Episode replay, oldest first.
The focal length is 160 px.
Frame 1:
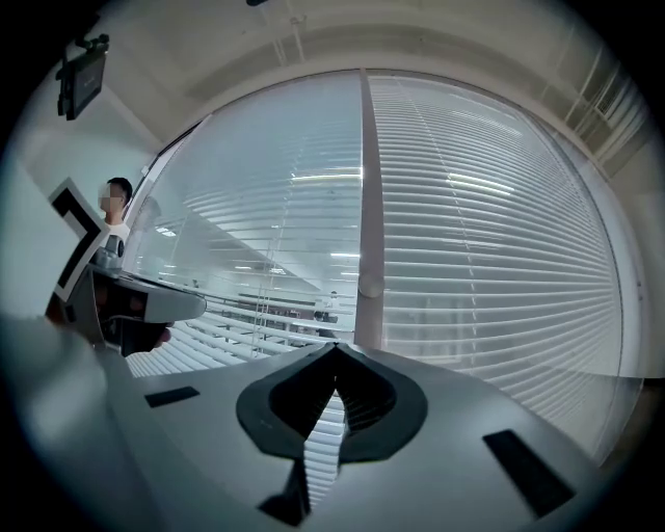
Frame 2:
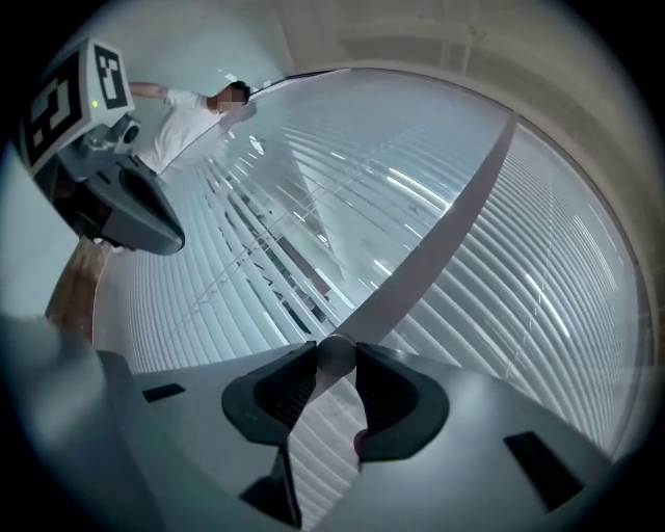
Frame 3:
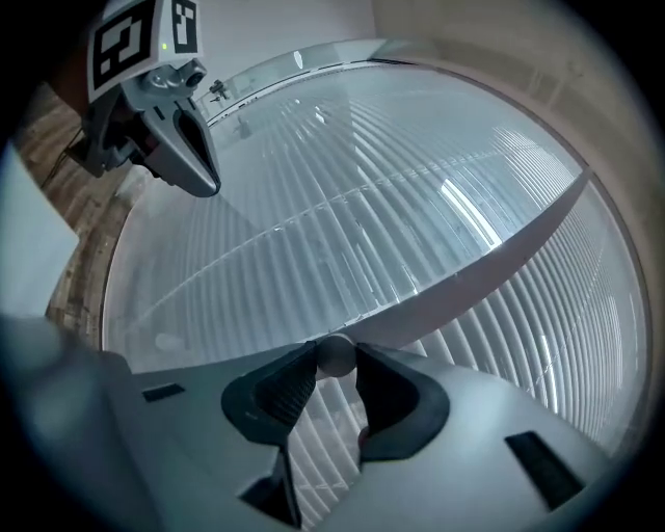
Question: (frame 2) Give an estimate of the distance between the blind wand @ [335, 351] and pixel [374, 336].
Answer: ~1.3 in

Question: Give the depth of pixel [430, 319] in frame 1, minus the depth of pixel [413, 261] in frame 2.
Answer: 1.4 in

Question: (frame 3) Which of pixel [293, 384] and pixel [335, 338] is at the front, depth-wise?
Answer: Pixel [293, 384]

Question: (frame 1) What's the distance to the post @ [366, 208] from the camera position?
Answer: ~8.8 in

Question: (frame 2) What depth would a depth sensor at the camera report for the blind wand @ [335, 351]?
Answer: ~4.4 in

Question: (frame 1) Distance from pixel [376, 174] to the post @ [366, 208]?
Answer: ~3.1 in

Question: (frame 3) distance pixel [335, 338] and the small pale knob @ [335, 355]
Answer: ~0.5 in

